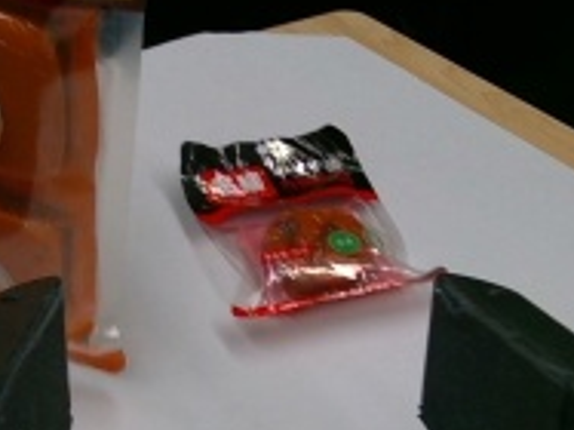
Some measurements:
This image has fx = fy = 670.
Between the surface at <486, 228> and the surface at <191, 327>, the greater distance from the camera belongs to the surface at <486, 228>.
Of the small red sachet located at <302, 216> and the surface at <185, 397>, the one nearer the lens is the surface at <185, 397>.
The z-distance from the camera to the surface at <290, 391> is 31.2 cm.
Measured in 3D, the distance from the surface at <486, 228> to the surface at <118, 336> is 23.1 cm.
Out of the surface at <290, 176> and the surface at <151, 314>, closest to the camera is the surface at <151, 314>.
